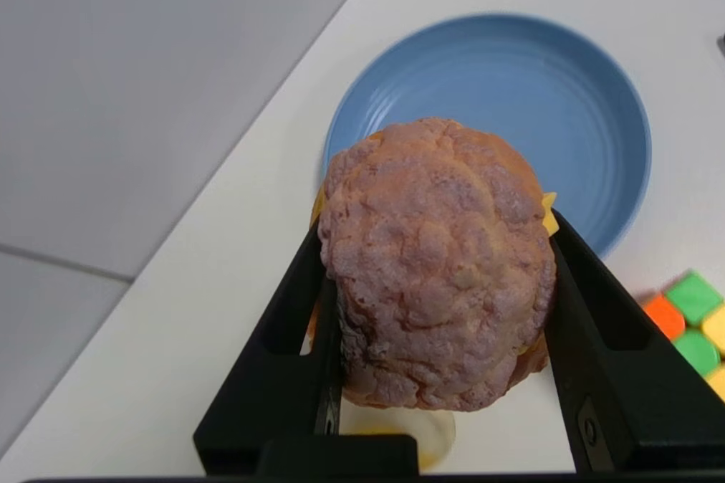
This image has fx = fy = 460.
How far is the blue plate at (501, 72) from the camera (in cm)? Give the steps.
Actual size ≈ 19.4 cm
Opposite edges: (362, 73), (650, 162)
Size in pixels = √((650 - 362)² + (162 - 73)²) = 301 px
Depth = focal length × actual size / size in pixels = 460 × 19.4 / 301 = 29.6 cm
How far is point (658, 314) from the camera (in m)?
0.208
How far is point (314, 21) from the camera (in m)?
0.375
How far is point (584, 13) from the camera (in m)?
0.327
